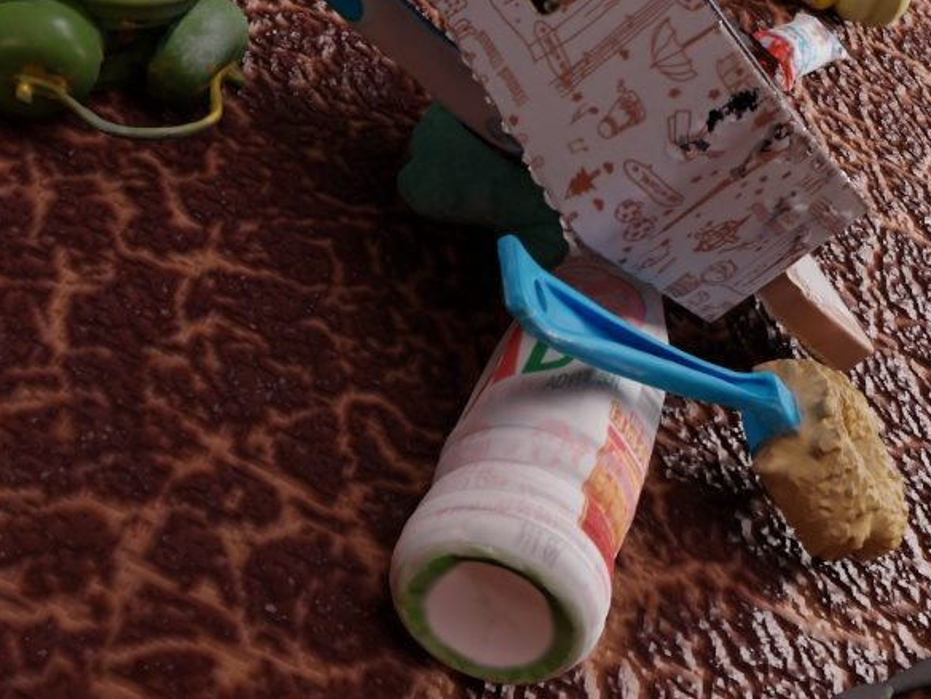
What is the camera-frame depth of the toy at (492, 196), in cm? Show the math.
Opposite edges: (409, 145), (564, 258)
Physical size parallel to the image plane ≈ 7.9 cm
Apparent size = √((564 - 409)² + (258 - 145)²) = 192 px
Focal length ≈ 1460 px
Depth = focal length × physical size / apparent size = 1460 × 7.9 / 192 = 60.1 cm
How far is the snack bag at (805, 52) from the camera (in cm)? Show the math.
Opposite edges: (765, 72), (832, 30)
Physical size parallel to the image plane ≈ 4.5 cm
Apparent size = √((832 - 765)² + (72 - 30)²) = 79 px
Depth = focal length × physical size / apparent size = 1460 × 4.5 / 79 = 83.2 cm
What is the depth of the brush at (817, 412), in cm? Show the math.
Opposite edges: (503, 237), (898, 544)
Physical size parallel to the image plane ≈ 17.4 cm
Apparent size = √((898 - 503)² + (544 - 237)²) = 500 px
Depth = focal length × physical size / apparent size = 1460 × 17.4 / 500 = 50.8 cm
